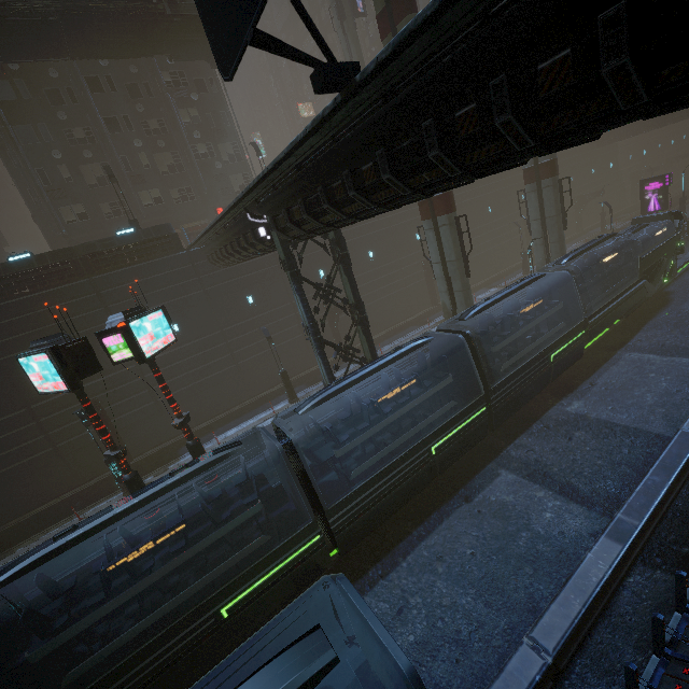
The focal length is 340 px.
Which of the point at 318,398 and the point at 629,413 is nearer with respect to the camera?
the point at 318,398

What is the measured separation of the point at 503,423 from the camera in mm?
17125

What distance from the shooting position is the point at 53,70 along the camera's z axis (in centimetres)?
2766

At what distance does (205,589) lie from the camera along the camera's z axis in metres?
9.92

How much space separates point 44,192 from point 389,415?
32127 millimetres

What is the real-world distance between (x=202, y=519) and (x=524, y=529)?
417 inches

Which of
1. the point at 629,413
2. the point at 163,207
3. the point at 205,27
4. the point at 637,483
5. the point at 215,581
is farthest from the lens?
the point at 163,207

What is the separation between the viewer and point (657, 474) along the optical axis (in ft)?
37.1

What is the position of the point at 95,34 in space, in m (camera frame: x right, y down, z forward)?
(-16.11, -20.00, 22.27)

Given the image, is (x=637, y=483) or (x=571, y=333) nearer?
(x=637, y=483)

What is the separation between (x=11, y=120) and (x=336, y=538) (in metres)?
36.7

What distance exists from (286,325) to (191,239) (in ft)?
49.4

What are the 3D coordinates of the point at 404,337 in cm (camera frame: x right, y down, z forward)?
(521, -61, 3003)

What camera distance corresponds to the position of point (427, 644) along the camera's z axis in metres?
9.48

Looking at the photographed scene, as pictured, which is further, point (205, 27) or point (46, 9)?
point (46, 9)

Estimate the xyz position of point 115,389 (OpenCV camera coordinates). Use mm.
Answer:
(-15035, 2936, 22641)

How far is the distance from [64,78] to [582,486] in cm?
4426

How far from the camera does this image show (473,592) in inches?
408

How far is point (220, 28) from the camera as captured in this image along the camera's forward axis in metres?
5.66

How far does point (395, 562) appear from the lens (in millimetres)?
12000

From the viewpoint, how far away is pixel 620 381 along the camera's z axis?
57.1 feet

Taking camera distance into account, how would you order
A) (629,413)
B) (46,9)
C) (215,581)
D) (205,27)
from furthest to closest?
(46,9), (629,413), (215,581), (205,27)

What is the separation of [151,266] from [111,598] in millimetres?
19599
